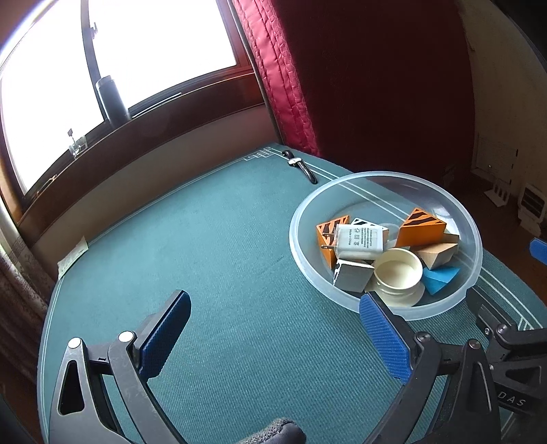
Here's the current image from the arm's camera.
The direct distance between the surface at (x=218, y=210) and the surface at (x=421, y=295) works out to 33.3 centimetres.
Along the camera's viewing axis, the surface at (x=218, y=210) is 36.8 centimetres out.
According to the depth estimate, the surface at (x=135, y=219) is 44.8 centimetres from the camera.
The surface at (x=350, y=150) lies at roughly 45.2 centimetres from the camera.
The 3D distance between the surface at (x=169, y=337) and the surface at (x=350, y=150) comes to 50.0 centimetres.
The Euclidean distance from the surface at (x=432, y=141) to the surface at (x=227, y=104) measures 76.9 centimetres.
